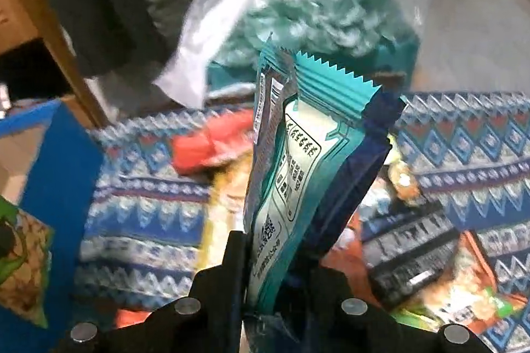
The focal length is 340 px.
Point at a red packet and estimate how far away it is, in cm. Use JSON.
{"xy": [213, 143], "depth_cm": 31.2}
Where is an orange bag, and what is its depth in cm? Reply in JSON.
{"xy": [476, 297], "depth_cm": 18.6}
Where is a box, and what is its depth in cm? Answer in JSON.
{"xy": [65, 176], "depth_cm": 33.0}
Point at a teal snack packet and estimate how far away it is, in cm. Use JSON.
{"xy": [312, 176], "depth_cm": 7.4}
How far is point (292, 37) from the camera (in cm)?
44.2
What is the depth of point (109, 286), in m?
0.289
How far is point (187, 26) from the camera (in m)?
0.507
